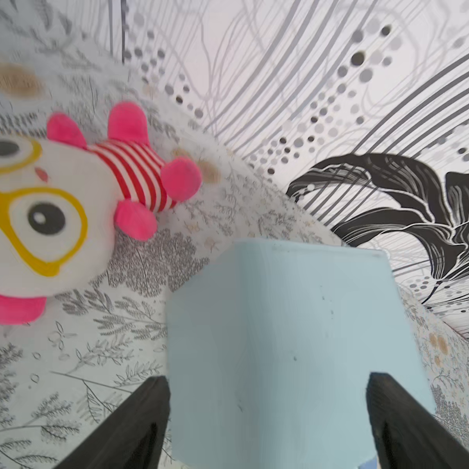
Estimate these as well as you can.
What translation of the gripper, in its own frame, lands the fingertips on the plush toy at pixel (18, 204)?
A. 162 millimeters to the right; 27 millimeters down; 102 millimeters forward
B. 162 millimeters to the right; 27 millimeters up; 102 millimeters forward
C. 162 millimeters to the left; 27 millimeters down; 102 millimeters forward
D. 162 millimeters to the left; 27 millimeters up; 102 millimeters forward
D.
